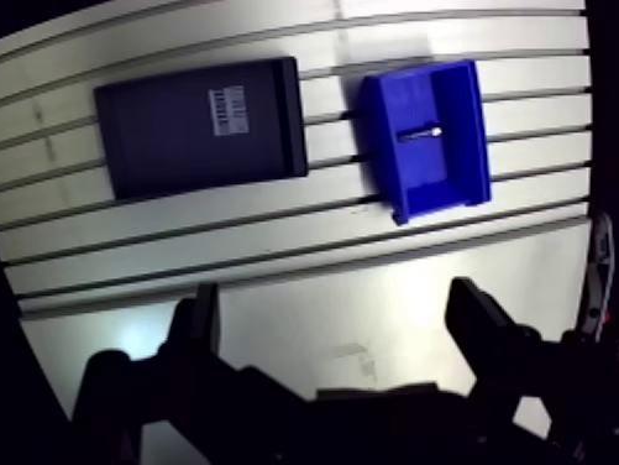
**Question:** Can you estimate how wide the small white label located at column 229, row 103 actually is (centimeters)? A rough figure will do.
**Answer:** About 4 cm.

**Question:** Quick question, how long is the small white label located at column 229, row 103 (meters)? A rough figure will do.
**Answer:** Estimated 0.05 m.

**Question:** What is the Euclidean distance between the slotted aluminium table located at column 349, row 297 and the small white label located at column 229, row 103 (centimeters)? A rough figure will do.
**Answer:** Around 27 cm, point to point.

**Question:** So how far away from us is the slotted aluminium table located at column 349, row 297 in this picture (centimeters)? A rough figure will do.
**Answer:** It's about 57 cm away.

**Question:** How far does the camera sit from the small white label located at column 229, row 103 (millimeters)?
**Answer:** It's about 482 mm away.

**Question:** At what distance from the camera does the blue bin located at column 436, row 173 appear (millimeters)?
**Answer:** The camera is 516 mm from the blue bin located at column 436, row 173.

